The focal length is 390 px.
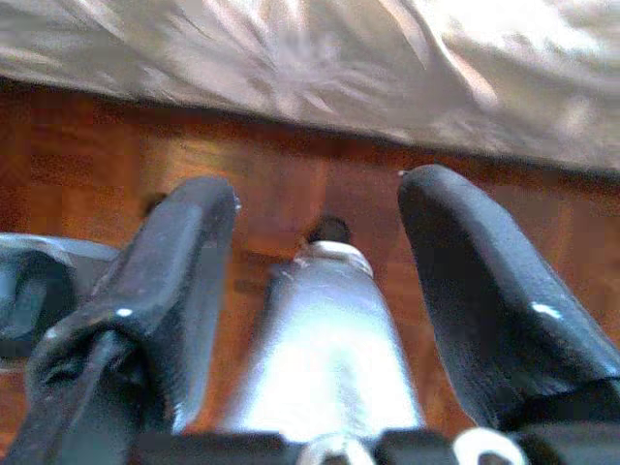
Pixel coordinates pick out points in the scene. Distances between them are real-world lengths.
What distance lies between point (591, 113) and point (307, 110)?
282mm

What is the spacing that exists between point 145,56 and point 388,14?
0.240 meters

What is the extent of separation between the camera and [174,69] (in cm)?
39.2

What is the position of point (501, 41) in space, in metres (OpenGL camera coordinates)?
(0.145, 0.141, -0.283)

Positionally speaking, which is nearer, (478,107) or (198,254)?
(198,254)

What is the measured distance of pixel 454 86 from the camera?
33.5 cm

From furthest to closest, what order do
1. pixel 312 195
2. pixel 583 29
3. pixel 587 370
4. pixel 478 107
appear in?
pixel 312 195, pixel 478 107, pixel 583 29, pixel 587 370

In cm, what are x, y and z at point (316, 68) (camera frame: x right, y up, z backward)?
(0.8, 14.6, -34.7)

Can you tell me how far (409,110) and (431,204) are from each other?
1.123 feet

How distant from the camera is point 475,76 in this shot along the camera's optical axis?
1.038ft

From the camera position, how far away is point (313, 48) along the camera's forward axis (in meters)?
0.321

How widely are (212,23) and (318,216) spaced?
1.300 ft

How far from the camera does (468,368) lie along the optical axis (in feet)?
0.226

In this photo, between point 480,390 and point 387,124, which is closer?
point 480,390

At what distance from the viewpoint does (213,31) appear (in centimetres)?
32.0

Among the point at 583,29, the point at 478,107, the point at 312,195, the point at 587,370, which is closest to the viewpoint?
the point at 587,370

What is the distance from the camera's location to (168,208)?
0.073 meters

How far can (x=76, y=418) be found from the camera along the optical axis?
1.99 inches

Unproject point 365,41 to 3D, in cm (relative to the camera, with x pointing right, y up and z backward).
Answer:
(4.7, 14.9, -30.2)

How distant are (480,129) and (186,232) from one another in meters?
0.411

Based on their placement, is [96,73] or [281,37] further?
[96,73]

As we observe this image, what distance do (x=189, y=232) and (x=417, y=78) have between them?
32.2cm

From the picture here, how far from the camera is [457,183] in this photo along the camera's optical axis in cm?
7.9
